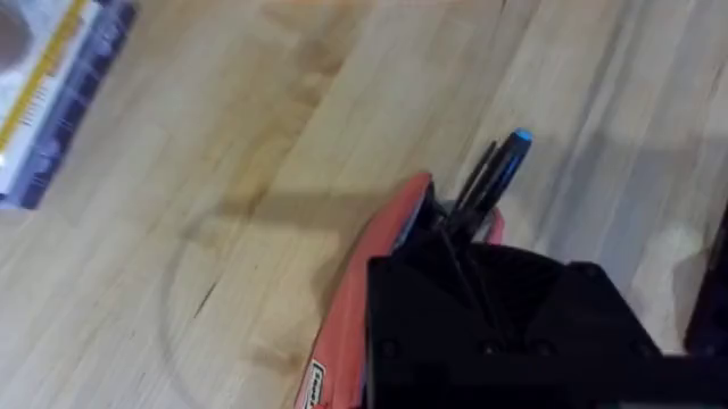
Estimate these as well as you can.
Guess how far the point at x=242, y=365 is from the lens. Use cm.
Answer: 32 cm
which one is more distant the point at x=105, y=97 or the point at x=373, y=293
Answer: the point at x=105, y=97
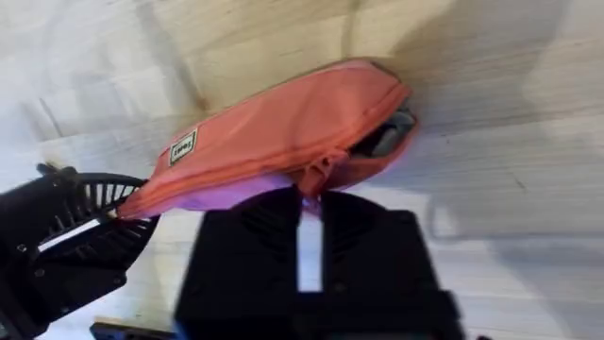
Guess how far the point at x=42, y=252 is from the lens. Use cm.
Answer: 23 cm
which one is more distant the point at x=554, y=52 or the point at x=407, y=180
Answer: the point at x=407, y=180
